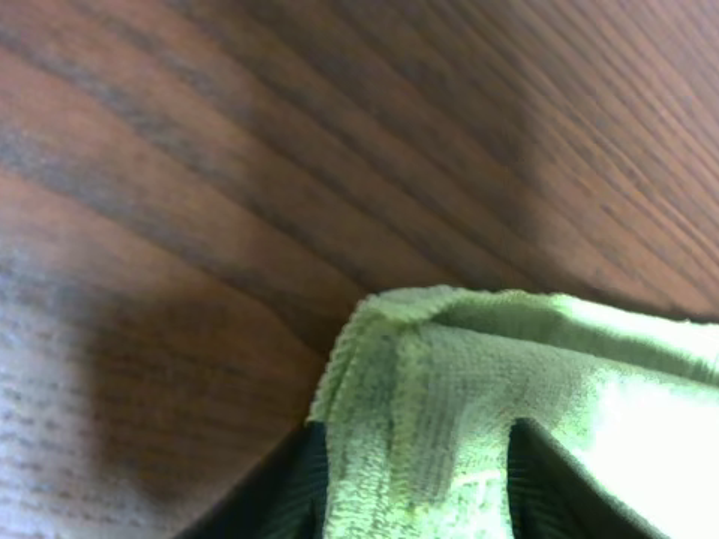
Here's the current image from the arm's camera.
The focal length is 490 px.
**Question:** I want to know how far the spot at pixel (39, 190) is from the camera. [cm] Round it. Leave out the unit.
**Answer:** 9

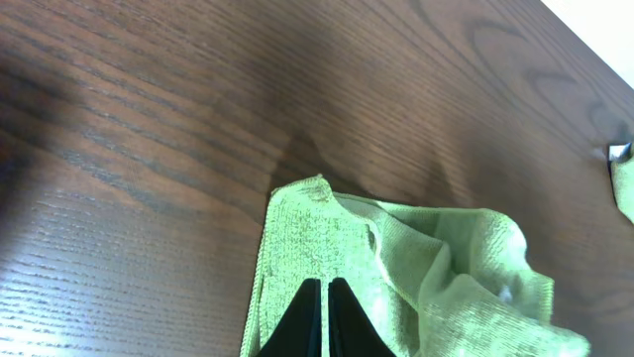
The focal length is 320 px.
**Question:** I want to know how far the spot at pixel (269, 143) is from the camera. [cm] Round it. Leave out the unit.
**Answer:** 22

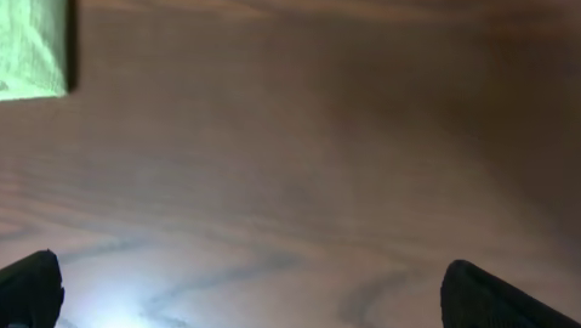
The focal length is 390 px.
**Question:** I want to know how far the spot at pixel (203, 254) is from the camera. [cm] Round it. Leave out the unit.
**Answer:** 28

